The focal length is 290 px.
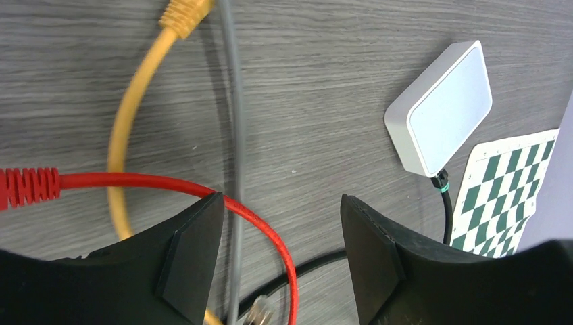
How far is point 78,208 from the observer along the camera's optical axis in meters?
0.131

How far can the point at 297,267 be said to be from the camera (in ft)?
0.750

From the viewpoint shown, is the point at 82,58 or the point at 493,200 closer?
the point at 82,58

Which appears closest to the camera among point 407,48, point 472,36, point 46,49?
point 46,49

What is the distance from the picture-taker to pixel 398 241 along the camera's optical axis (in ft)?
0.278

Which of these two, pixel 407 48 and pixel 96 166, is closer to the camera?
pixel 96 166

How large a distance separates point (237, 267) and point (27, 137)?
5.16 inches

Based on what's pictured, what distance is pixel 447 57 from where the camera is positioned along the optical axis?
0.240 metres

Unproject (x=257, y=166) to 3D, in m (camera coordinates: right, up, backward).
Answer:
(-0.018, -0.002, -0.179)

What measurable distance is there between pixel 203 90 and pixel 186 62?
15 mm

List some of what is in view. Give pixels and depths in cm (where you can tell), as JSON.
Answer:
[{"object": "yellow plug", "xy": [182, 14], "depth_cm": 12.0}, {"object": "red ribbed boot", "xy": [27, 188], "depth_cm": 10.2}, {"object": "bench", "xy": [324, 81], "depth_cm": 18.8}, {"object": "red cable", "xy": [155, 181]}]

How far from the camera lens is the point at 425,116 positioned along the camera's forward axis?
22.1 centimetres

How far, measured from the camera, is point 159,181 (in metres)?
0.135

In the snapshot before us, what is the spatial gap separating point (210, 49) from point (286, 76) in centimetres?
4.7

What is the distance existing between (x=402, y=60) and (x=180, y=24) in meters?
0.171

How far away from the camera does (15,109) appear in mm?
109

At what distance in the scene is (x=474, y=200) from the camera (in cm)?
39.1

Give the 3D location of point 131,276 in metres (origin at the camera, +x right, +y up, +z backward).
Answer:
(-0.033, -0.024, -0.061)
